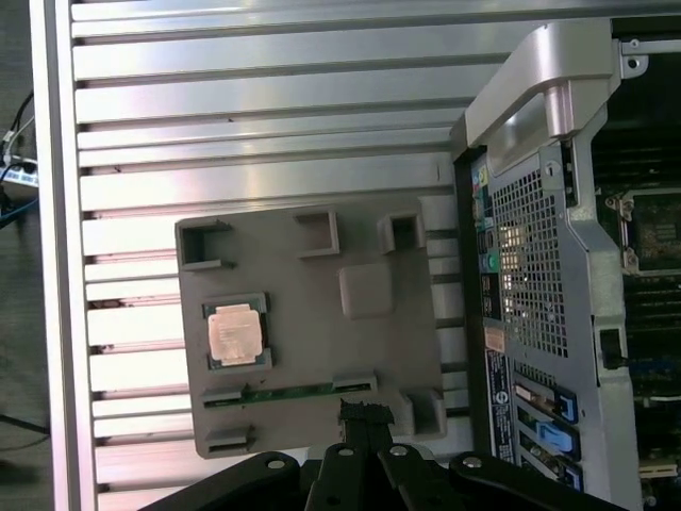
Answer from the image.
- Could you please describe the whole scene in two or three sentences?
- A grey tray with several recesses lies on a slatted metal surface, holding a square chip-like part and a thin green strip. An open computer case stands to the right, with its internal parts partly in view. A black gripper reaches in from the bottom edge, and some cables can be seen at the far left.
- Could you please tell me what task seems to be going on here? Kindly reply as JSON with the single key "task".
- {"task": "assembling or disassembling a computer with a gripper"}
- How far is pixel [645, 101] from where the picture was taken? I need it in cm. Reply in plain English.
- It's about 30.4 cm away.
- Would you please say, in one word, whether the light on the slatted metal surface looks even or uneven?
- Uneven
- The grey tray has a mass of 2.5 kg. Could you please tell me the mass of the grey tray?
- It is 2.5 kg.
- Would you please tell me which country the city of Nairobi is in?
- Nairobi is in Kenya.
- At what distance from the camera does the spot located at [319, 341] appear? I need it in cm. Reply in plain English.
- Somewhere near 36.6 cm.
